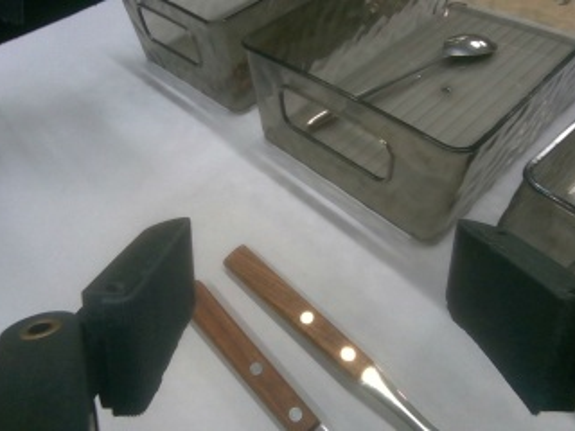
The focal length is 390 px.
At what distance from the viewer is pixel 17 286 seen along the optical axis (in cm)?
23.8

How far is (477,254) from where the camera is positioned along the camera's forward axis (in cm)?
8.6

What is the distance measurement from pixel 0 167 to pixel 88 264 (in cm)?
14.0

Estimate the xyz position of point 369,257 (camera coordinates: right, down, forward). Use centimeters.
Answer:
(4.7, 2.4, 22.6)

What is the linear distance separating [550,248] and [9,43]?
1.764 ft

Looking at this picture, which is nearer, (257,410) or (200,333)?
(257,410)

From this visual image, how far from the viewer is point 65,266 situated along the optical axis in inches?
9.58

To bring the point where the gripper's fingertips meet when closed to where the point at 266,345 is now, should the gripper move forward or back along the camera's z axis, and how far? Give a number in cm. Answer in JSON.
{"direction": "forward", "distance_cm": 8.8}

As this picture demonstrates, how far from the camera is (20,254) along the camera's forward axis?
253 millimetres

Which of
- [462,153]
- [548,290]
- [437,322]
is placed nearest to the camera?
[548,290]

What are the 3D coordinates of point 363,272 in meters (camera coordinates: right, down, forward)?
(0.043, 0.032, 0.220)

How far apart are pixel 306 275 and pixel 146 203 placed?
124 mm

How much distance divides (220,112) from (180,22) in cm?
7.1

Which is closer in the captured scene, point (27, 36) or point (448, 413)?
point (448, 413)

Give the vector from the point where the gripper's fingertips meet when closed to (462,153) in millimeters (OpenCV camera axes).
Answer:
(66, -33, 53)

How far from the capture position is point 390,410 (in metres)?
0.177

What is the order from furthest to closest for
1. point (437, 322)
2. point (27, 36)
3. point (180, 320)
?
point (27, 36), point (437, 322), point (180, 320)

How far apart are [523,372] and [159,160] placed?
10.68 inches

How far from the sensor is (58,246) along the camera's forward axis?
253mm

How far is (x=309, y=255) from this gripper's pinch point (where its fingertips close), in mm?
119

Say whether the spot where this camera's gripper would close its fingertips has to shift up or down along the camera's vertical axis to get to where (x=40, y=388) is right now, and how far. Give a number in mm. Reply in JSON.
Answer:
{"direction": "down", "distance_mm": 16}

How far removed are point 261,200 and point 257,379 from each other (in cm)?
11.7

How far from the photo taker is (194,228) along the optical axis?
251 mm

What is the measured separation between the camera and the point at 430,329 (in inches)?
7.76

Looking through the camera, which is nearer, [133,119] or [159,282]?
[159,282]

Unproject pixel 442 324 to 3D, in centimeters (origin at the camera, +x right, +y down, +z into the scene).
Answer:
(7.9, 5.5, 19.8)

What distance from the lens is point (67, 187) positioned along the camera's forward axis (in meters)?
0.286
